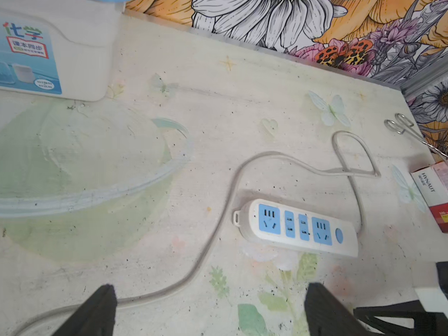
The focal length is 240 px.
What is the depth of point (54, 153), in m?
0.274
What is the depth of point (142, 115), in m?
0.338
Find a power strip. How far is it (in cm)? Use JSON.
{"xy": [272, 224], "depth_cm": 32.5}
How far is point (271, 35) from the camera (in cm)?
53.1
